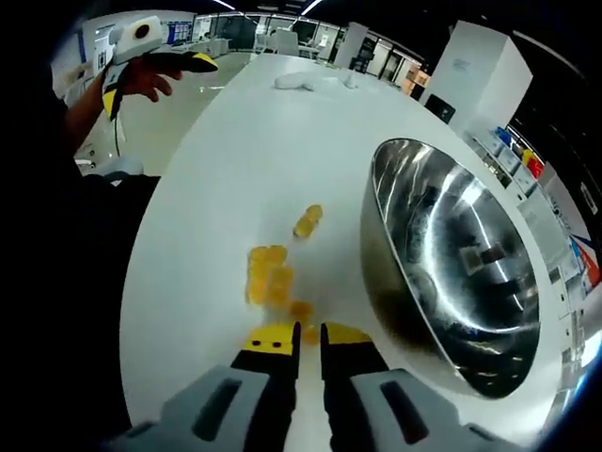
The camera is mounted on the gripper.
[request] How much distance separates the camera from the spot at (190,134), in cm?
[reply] 21.9 cm
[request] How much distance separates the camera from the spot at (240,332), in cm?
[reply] 10.9 cm
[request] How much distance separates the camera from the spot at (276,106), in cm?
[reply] 32.2 cm
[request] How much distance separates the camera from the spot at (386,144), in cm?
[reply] 11.4 cm
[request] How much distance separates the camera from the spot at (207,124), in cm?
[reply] 24.1 cm
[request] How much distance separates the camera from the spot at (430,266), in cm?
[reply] 14.8 cm
